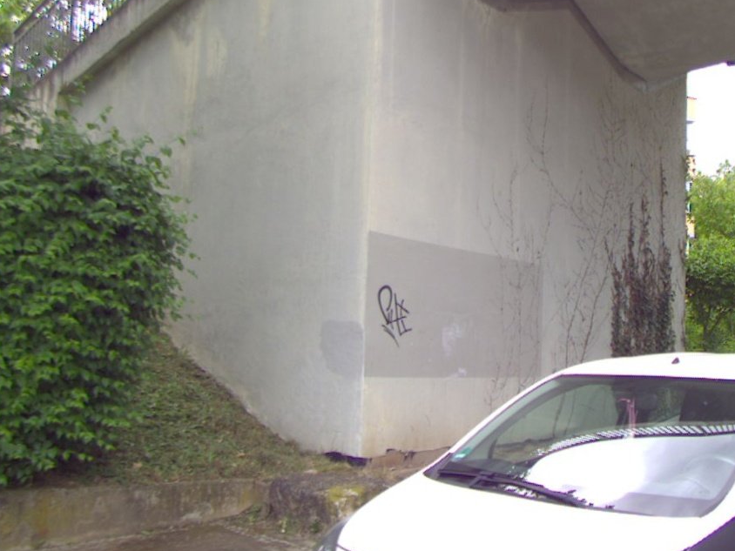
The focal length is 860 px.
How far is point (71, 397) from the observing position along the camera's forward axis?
18.9 feet

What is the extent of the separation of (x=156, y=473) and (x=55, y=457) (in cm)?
77

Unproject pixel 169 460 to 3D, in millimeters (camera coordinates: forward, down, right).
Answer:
(6804, 1391, -1527)

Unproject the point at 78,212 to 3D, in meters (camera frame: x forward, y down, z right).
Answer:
(5.91, -0.38, -1.89)

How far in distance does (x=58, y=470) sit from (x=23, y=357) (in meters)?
1.02

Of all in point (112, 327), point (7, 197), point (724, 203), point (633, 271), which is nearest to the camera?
point (7, 197)

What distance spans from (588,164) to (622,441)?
575 cm

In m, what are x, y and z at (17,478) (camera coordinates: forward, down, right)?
(5.94, 1.32, -2.33)

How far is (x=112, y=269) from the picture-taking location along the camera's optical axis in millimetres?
5776

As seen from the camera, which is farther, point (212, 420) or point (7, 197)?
point (212, 420)

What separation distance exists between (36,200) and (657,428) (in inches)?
161

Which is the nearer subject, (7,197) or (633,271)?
(7,197)

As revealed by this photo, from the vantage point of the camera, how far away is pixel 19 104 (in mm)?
6448

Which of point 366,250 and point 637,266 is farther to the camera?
point 637,266

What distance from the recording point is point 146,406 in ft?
21.4

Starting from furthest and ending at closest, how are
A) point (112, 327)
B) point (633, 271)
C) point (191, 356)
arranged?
point (633, 271) → point (191, 356) → point (112, 327)

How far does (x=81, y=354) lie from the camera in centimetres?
592

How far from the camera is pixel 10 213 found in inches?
225

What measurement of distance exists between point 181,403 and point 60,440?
1796 mm

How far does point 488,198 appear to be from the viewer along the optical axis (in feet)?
27.4

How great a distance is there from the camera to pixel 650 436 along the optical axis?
4411mm

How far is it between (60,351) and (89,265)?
0.56 m

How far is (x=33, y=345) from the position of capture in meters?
5.75
